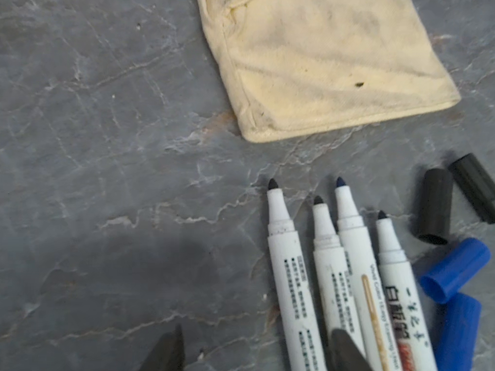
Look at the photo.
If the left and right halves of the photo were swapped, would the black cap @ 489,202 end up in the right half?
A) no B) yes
A
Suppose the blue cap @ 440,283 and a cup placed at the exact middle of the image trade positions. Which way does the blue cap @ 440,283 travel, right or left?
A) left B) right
A
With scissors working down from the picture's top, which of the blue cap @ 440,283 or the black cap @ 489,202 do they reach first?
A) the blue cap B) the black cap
B
